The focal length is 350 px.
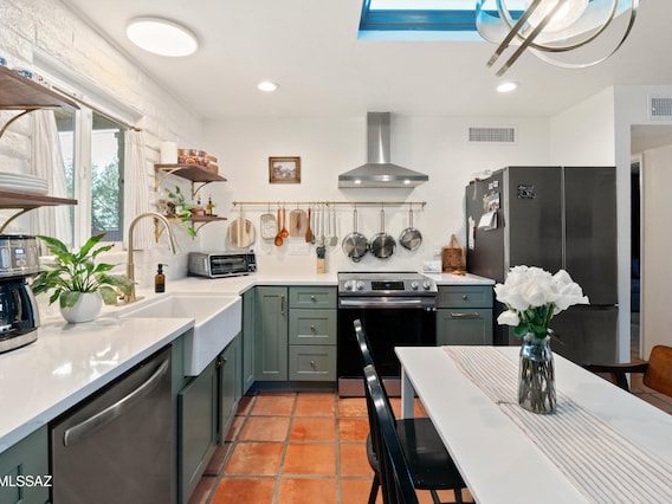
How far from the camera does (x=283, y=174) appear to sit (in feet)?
11.0

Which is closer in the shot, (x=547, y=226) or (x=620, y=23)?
(x=620, y=23)

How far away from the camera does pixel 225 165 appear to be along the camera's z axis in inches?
132

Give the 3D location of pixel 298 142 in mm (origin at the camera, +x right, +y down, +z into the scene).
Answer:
(-365, -1060, 3358)

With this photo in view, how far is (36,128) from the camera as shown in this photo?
143 cm

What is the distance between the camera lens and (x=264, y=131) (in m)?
3.35

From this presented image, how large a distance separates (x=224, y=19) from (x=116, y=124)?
0.93 metres

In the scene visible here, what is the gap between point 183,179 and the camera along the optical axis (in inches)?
114

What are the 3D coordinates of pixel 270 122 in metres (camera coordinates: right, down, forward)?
(-0.64, -1.25, 3.34)

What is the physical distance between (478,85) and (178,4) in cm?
209

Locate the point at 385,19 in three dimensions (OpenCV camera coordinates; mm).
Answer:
(280, -1335, 2001)

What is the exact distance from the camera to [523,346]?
1.02 meters

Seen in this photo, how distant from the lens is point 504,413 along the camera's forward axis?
0.97m

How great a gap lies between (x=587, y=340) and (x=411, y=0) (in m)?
2.55

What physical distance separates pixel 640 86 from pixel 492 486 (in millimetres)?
3295

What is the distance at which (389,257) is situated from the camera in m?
3.38

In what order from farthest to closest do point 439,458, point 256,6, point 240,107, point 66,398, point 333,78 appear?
1. point 240,107
2. point 333,78
3. point 256,6
4. point 439,458
5. point 66,398

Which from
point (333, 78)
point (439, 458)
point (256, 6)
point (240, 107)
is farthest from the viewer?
point (240, 107)

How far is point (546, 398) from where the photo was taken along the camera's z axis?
978mm

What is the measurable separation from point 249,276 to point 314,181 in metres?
1.10

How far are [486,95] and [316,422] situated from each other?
9.23ft

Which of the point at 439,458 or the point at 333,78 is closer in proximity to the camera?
the point at 439,458

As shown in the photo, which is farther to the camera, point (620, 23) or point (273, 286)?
point (273, 286)
